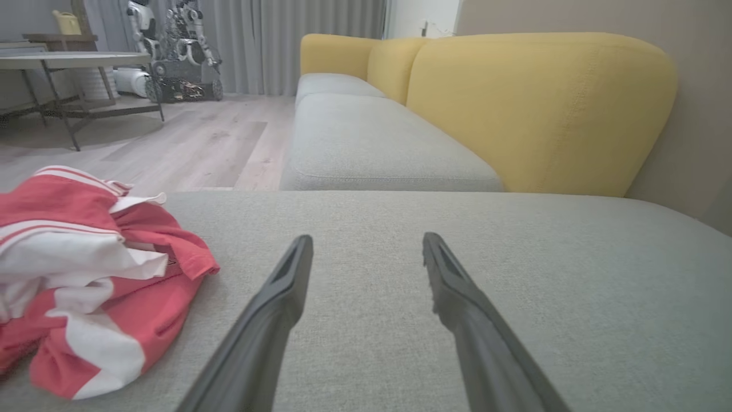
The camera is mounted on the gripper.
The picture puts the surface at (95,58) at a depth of 1.41 metres.
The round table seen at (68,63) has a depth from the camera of 1.29 metres.
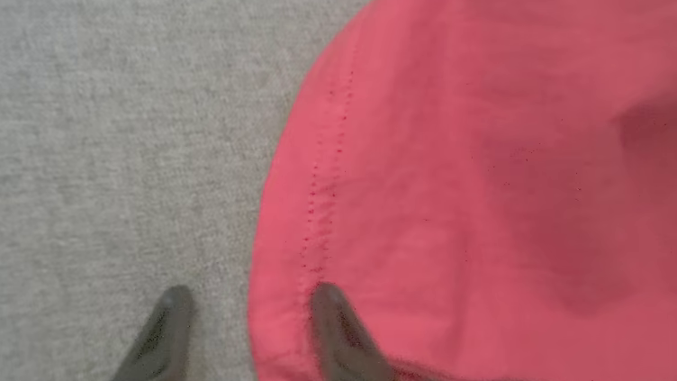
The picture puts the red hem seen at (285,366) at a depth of 0.09 metres.
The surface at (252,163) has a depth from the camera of 0.11 metres.
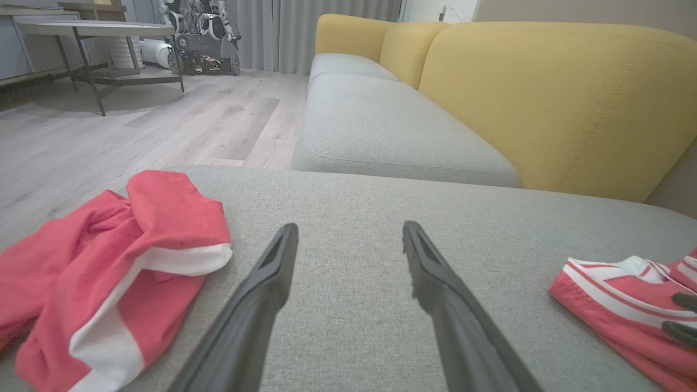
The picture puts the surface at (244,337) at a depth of 0.06 metres.
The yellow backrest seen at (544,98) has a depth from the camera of 0.64 metres.
